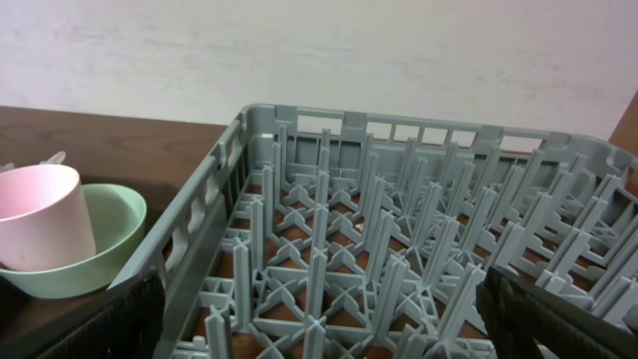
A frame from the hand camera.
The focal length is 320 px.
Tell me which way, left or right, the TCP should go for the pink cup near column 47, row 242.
Left.
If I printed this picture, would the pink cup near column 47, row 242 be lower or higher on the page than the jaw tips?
Higher.
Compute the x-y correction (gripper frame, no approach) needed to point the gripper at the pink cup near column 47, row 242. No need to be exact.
8 in left, 3 in down.
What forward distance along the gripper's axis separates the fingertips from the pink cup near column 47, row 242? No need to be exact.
~5 in.
